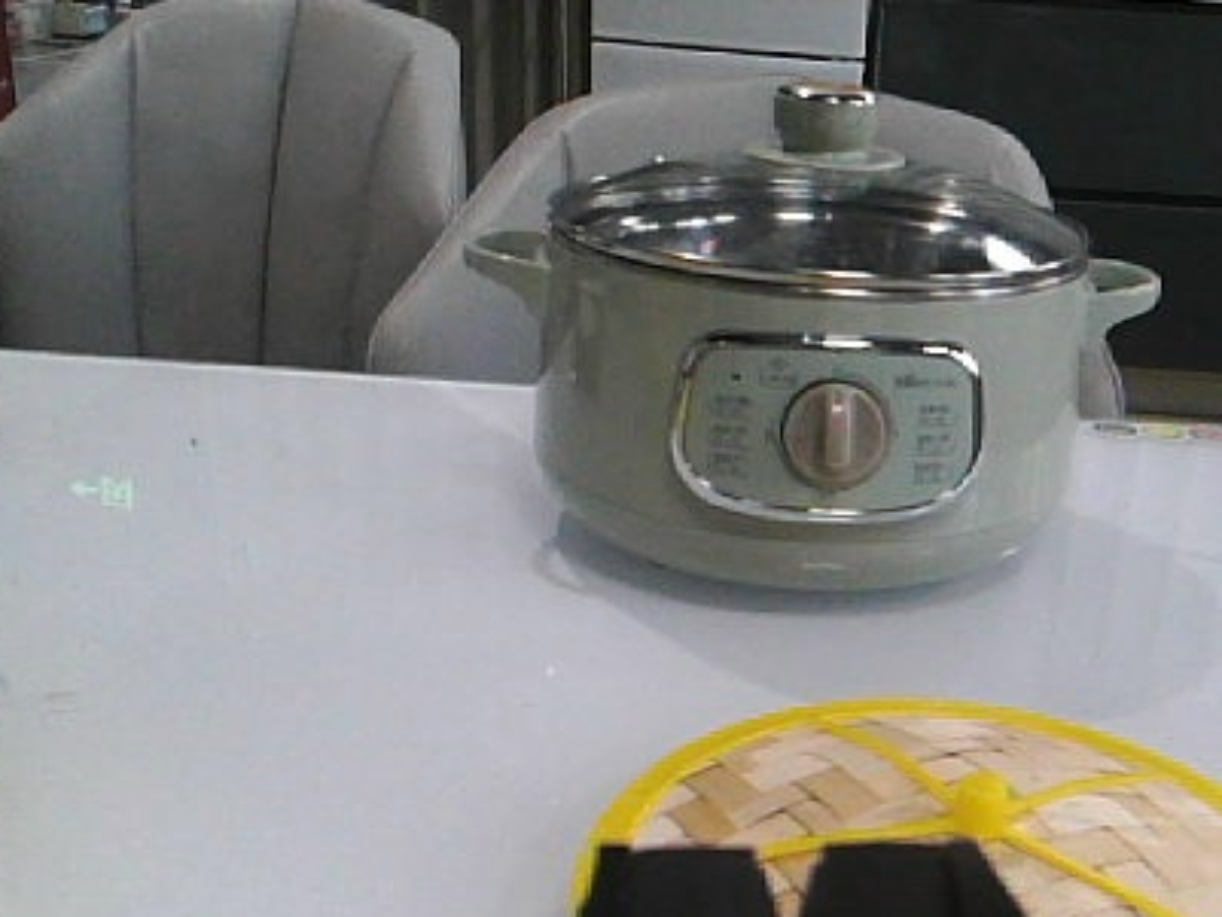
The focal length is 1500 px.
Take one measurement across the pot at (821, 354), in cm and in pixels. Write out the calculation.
Actual size ≈ 25.6 cm
Edge pixels: (553, 480), (1083, 234)
Size in the image = sqrt((1083 - 553)^2 + (480 - 234)^2) = 584 px
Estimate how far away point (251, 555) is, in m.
0.642
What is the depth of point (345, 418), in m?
0.814
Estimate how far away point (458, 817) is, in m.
0.468
